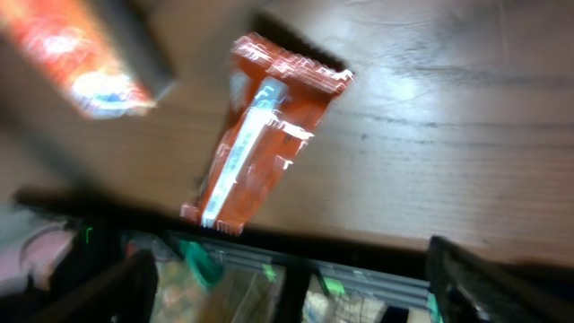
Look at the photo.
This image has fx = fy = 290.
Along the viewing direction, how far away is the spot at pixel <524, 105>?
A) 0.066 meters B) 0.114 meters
B)
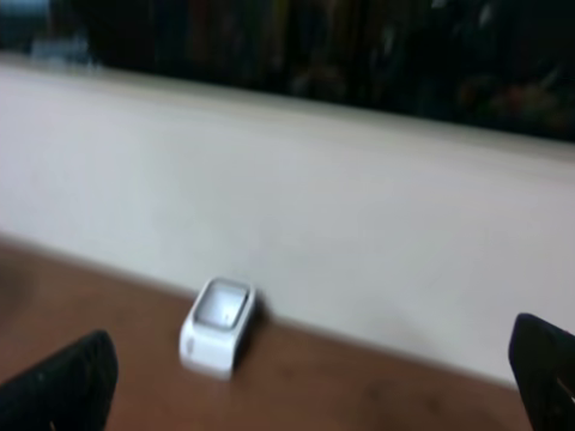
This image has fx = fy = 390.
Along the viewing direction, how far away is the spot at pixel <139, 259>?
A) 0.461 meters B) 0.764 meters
B)
